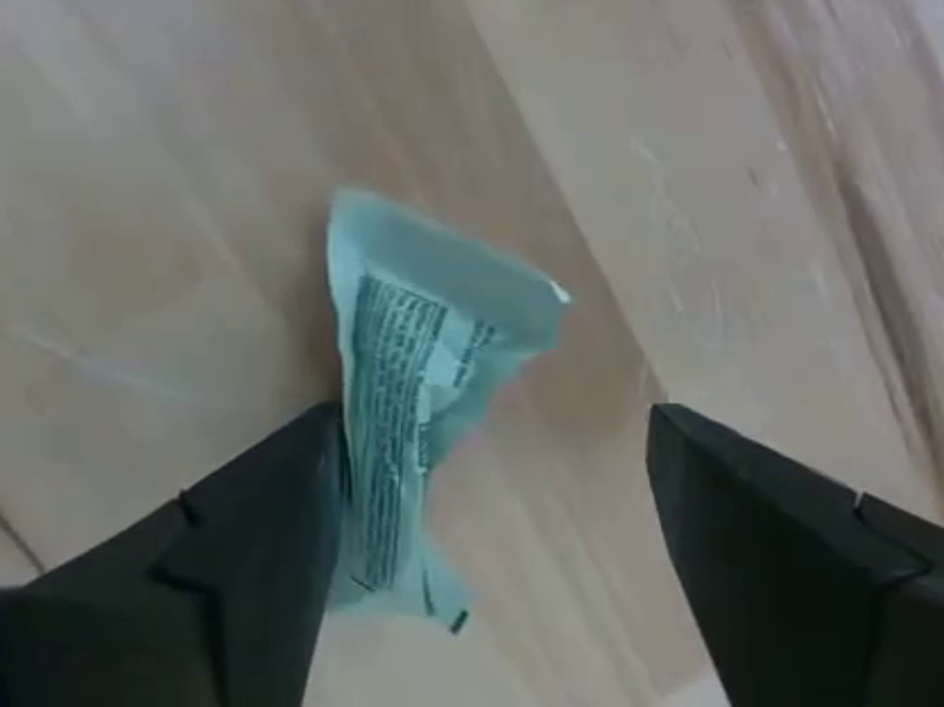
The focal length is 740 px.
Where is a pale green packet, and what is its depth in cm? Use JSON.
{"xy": [451, 311], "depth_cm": 10.0}
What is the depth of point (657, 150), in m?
0.10
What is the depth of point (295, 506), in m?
0.08
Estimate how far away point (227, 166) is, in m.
0.10
